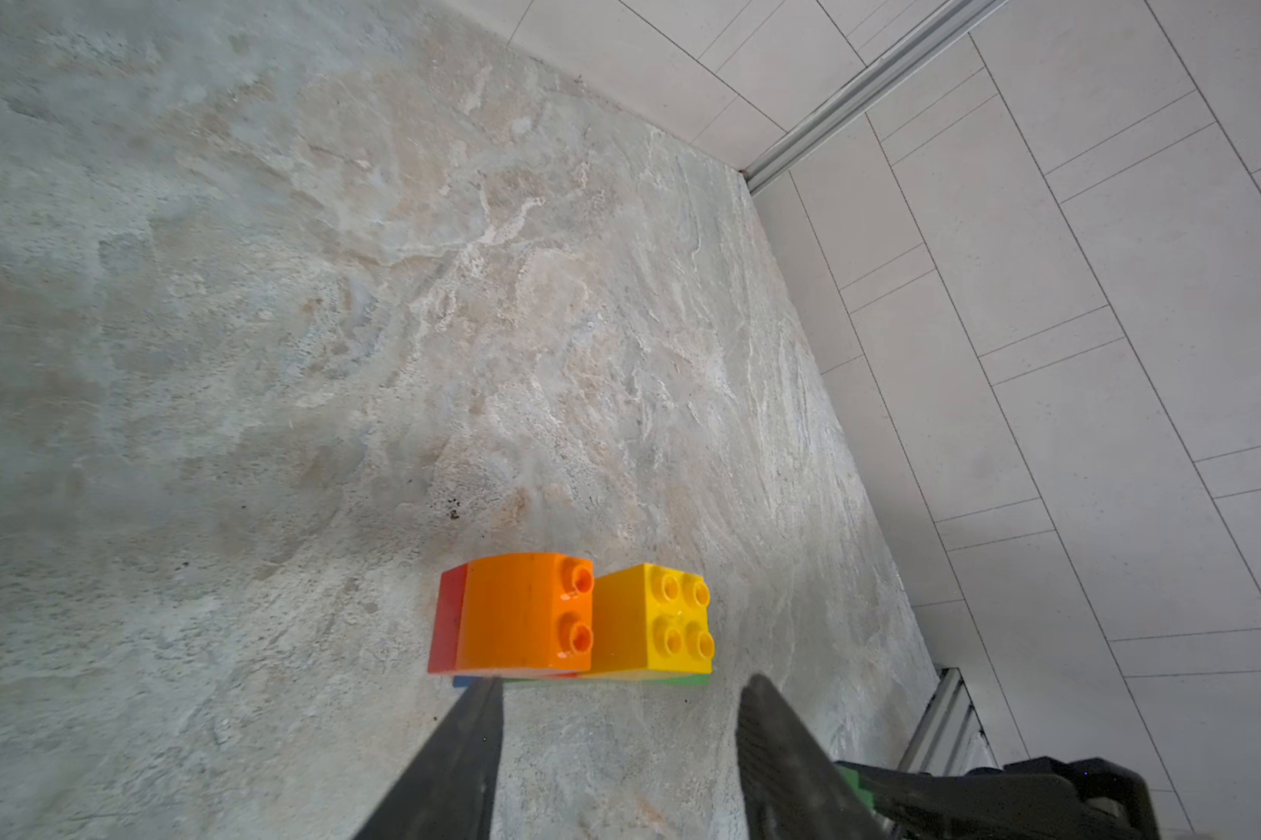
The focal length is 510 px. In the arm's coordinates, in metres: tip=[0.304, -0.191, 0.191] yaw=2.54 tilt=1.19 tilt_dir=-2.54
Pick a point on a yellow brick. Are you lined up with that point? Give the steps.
Yellow brick: pixel (652, 621)
Where the gripper would land if it went straight down: (324, 730)
Gap right in the image ~ 0.055 m
Gap up in the image ~ 0.027 m
Image right, in the arm's axes = (cos(yaw), sin(yaw)) = (cos(2.54), sin(2.54)) = (-0.824, 0.566)
Image up, in the arm's axes = (-sin(yaw), cos(yaw)) = (-0.566, -0.824)
Move = gap right * image right + gap up * image up = 0.055 * (-0.824, 0.566) + 0.027 * (-0.566, -0.824) = (-0.061, 0.009) m
New position = tip + move = (0.304, -0.191) + (-0.061, 0.009) = (0.243, -0.182) m
Distance to move = sqrt((-0.061)**2 + 0.009**2) = 0.062 m
Lined up (within 0.02 m)? 0.062 >= 0.02, so no
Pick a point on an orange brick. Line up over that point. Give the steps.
Orange brick: pixel (525, 611)
Where the gripper would land if it went straight down: (324, 730)
Gap right in the image ~ 0.014 m
Gap up in the image ~ 0.025 m
Image right, in the arm's axes = (cos(yaw), sin(yaw)) = (cos(2.54), sin(2.54)) = (-0.824, 0.566)
Image up, in the arm's axes = (-sin(yaw), cos(yaw)) = (-0.566, -0.824)
Move = gap right * image right + gap up * image up = 0.014 * (-0.824, 0.566) + 0.025 * (-0.566, -0.824) = (-0.026, -0.013) m
New position = tip + move = (0.304, -0.191) + (-0.026, -0.013) = (0.278, -0.204) m
Distance to move = sqrt((-0.026)**2 + (-0.013)**2) = 0.029 m
Lined up before the move (within 0.02 m)? 0.029 >= 0.02, so no
